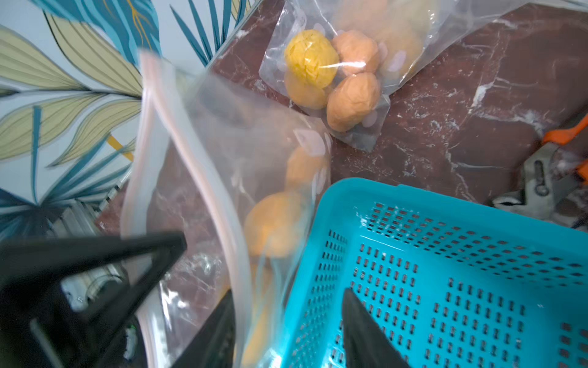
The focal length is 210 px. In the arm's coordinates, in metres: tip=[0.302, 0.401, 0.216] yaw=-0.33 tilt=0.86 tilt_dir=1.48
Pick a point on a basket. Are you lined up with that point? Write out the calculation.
Basket: at (468, 279)
Spot straight below the gripper: (322, 281)
Error right in the picture ≈ 0.157 m
Error up in the picture ≈ 0.003 m
Picture right, in the arm's axes = (cos(yaw), sin(yaw)) = (cos(-0.33), sin(-0.33)) = (0.946, -0.324)
Picture up, in the arm's axes = (-sin(yaw), cos(yaw)) = (0.324, 0.946)
Move = error right × picture right + error up × picture up = 0.157 × (0.946, -0.324) + 0.003 × (0.324, 0.946) = (0.149, -0.048) m
New position = tip + move = (0.302, 0.401) + (0.149, -0.048) = (0.451, 0.353) m
Distance to move = √(0.149² + (-0.048)²) = 0.157 m
Lined up (within 0.02 m)? 0.157 ≥ 0.02, so no
